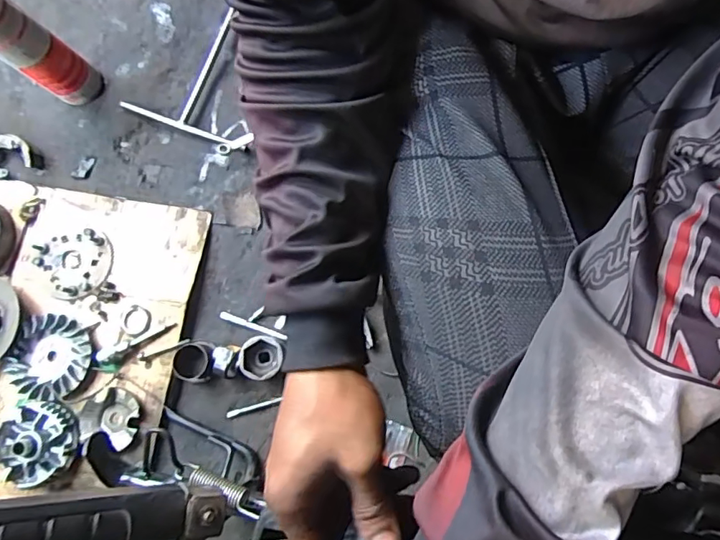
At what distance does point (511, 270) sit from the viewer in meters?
0.300

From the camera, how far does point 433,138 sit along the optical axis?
0.344 meters

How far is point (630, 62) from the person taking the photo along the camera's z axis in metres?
0.364

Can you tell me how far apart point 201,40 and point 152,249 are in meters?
0.320

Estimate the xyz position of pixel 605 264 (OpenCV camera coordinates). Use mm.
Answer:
(124, -2, 240)

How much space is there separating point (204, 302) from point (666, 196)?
605 millimetres

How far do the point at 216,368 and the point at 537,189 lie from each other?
482 millimetres

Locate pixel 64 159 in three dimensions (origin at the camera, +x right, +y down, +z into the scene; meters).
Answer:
(-0.411, -0.156, 0.771)

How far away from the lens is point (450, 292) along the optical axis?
31.1 centimetres

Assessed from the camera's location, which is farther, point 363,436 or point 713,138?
point 363,436

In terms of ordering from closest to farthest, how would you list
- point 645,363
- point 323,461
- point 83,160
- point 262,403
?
point 645,363 → point 323,461 → point 262,403 → point 83,160

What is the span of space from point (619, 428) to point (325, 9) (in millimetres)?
291

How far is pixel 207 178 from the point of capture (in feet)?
2.436

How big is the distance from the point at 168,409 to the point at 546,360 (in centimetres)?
57.8

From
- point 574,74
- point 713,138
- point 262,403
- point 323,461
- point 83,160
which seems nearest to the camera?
point 713,138

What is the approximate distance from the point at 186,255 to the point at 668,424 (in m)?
0.641

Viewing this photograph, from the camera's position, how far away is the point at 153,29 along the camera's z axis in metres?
0.789

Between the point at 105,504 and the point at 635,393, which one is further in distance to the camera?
the point at 105,504

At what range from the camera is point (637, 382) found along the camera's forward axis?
205mm

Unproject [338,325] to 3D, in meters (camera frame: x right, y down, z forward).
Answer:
(-0.012, 0.034, 0.320)

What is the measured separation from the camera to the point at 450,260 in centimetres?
31.3

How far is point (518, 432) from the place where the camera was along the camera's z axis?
0.757 feet
